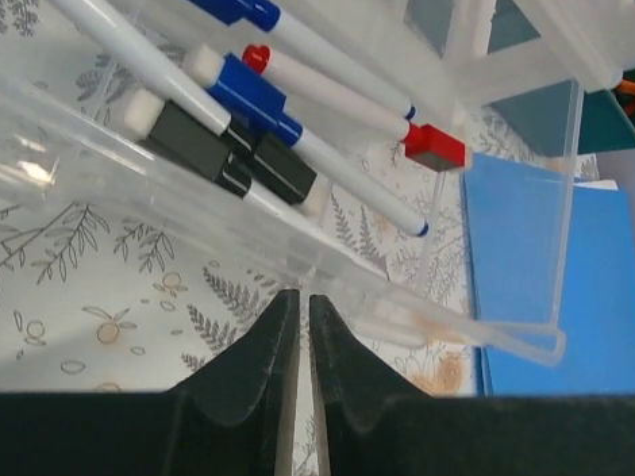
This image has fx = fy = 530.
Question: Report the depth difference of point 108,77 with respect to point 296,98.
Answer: 33 millimeters

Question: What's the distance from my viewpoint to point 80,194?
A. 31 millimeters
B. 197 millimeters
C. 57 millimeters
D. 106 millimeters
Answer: B. 197 millimeters

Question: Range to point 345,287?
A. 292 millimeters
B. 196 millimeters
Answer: B. 196 millimeters

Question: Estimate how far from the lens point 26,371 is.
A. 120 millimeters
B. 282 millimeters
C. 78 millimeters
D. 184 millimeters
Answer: D. 184 millimeters

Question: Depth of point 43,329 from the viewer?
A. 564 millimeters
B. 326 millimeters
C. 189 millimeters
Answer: C. 189 millimeters

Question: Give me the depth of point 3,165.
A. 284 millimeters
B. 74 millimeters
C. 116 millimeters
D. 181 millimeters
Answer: D. 181 millimeters

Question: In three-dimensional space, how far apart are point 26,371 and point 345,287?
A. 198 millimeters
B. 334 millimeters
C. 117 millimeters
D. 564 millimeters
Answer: C. 117 millimeters

